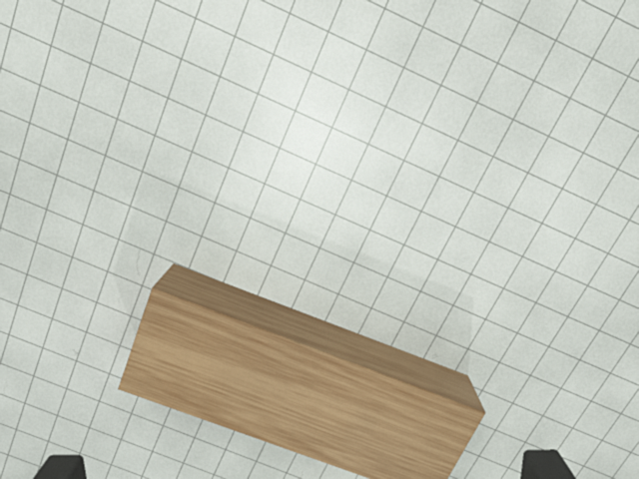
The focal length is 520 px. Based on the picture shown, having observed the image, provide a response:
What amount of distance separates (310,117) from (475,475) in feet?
0.493

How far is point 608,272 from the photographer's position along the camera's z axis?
0.180m

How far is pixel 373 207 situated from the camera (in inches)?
6.88

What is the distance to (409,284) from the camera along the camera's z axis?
0.182 m

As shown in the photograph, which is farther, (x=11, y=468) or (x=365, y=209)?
(x=11, y=468)

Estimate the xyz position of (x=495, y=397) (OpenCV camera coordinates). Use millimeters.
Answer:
(65, 59, 194)

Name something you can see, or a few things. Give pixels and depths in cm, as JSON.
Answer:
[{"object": "block", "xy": [299, 381], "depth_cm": 16.7}]

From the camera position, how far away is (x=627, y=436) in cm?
19.8

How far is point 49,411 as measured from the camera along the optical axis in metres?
0.200

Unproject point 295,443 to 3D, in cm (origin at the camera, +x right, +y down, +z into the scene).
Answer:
(-0.8, 6.8, 17.4)

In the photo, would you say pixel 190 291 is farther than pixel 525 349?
No

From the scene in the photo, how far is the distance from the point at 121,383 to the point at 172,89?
0.096 meters

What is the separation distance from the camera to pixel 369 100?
16.5cm

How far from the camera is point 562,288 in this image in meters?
0.182

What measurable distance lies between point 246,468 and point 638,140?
182 millimetres

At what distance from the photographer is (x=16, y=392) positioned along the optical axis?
7.79 inches

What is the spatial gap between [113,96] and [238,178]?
47 mm
